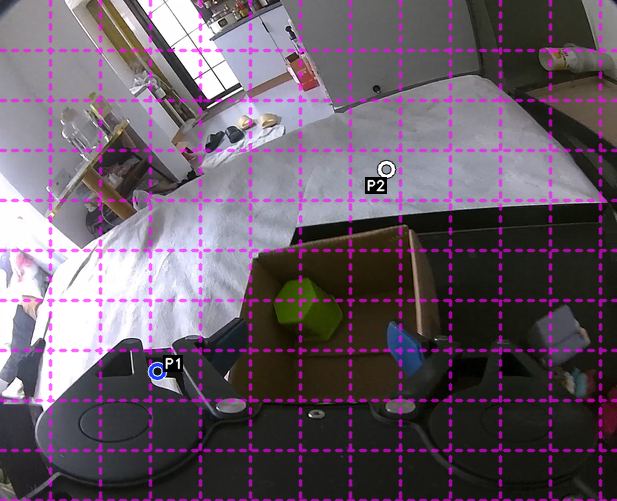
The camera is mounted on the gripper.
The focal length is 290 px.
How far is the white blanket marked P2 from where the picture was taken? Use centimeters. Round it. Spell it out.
Forty-two centimetres.
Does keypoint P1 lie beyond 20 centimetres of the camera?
Nope.
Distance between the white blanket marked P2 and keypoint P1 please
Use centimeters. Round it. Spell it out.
Forty-one centimetres.
